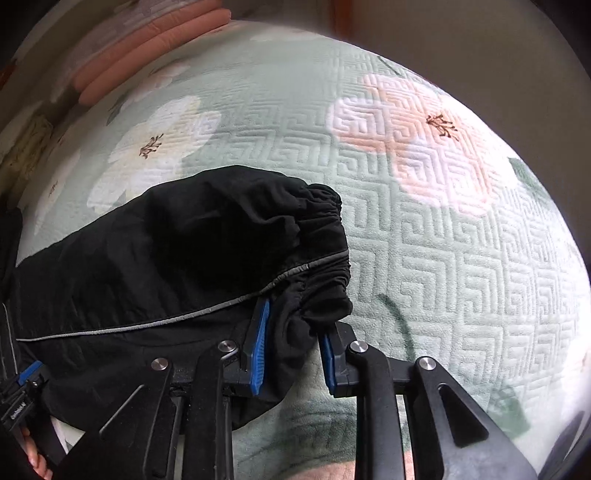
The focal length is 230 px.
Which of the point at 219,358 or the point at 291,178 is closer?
the point at 219,358

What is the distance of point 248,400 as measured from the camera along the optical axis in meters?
0.096

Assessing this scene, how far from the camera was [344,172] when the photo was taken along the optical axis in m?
0.167

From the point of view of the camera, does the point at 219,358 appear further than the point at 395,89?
No

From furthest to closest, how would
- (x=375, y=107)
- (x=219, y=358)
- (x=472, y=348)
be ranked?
(x=375, y=107)
(x=472, y=348)
(x=219, y=358)

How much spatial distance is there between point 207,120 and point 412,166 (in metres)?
0.225

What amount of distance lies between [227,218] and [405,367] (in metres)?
0.111

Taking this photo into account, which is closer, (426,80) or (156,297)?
(156,297)

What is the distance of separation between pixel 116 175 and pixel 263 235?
0.829 feet

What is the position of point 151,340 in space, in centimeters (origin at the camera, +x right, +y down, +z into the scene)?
(-9.7, 6.2, 12.0)

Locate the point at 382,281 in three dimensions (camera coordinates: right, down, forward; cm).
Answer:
(5.2, 2.1, 13.2)

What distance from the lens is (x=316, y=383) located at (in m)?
0.112

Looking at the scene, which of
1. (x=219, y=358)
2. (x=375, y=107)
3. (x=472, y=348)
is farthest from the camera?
(x=375, y=107)

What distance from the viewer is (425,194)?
151mm

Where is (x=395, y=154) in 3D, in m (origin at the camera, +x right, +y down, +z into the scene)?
(0.082, -0.078, 0.169)

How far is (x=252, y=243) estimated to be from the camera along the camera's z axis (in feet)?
0.399

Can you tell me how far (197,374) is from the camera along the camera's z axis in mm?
60

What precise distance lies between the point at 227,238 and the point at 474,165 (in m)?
0.222

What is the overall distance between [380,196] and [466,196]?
0.079 metres

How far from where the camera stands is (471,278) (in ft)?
0.406

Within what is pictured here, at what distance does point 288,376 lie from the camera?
98mm

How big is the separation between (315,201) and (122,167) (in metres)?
0.269

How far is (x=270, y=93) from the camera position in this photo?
22.8 centimetres
